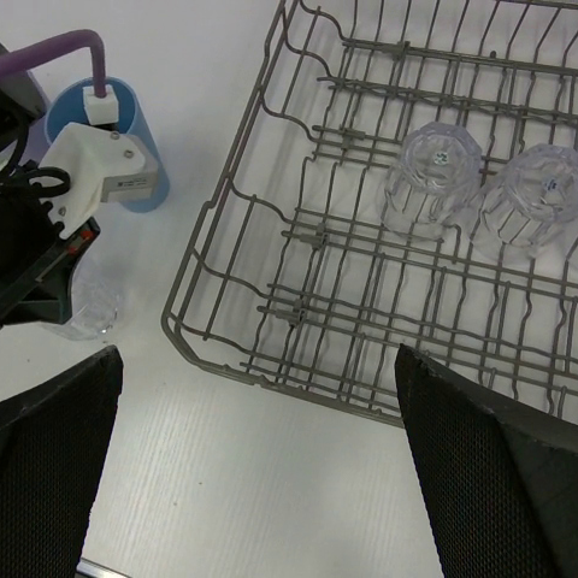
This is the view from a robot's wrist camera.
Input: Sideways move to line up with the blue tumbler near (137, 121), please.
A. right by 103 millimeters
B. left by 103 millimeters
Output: B
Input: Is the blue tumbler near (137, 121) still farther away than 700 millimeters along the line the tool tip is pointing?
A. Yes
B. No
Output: B
